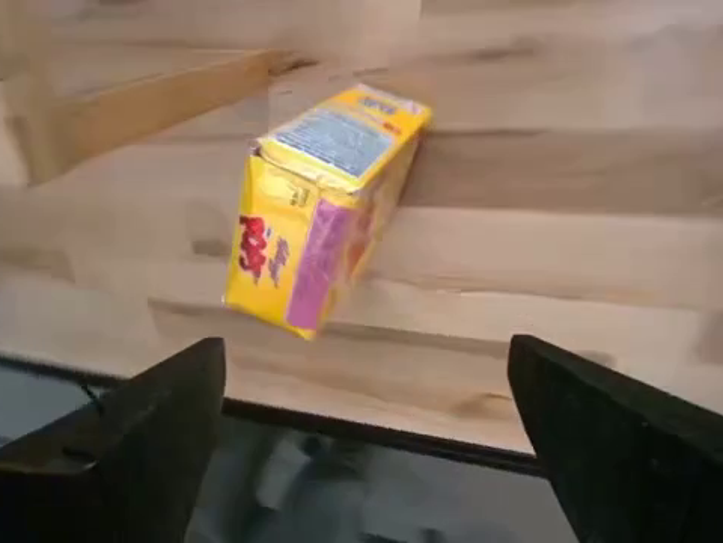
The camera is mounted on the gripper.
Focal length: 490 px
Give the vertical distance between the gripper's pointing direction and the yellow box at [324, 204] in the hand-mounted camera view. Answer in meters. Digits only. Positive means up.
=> 0.019
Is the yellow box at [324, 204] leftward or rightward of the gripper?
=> left
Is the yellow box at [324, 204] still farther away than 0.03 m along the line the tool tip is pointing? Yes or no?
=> yes
